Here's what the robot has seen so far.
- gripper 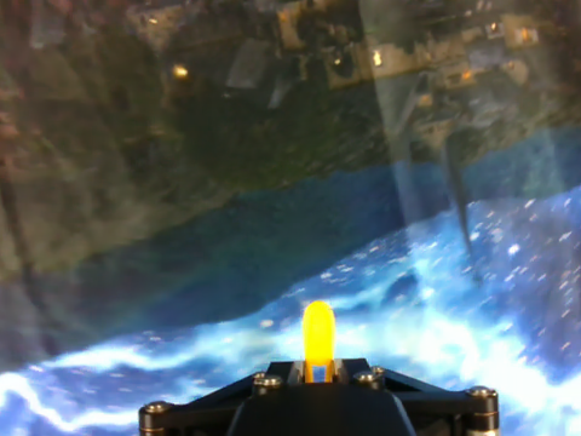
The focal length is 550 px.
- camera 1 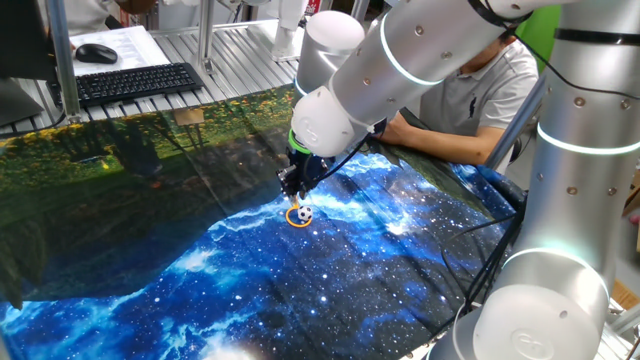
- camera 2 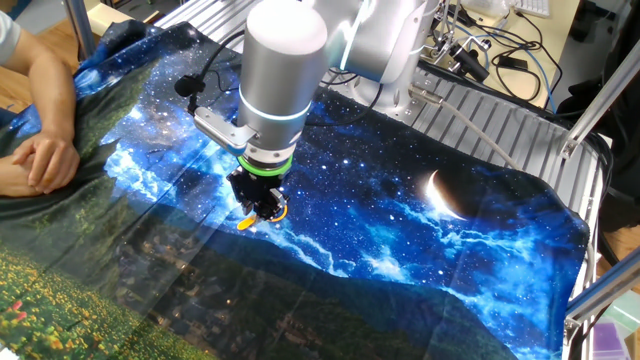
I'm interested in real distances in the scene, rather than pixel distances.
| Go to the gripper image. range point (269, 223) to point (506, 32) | 6.7 in. |
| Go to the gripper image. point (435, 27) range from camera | 11.8 in. |
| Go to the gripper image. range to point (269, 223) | 12.2 in. |
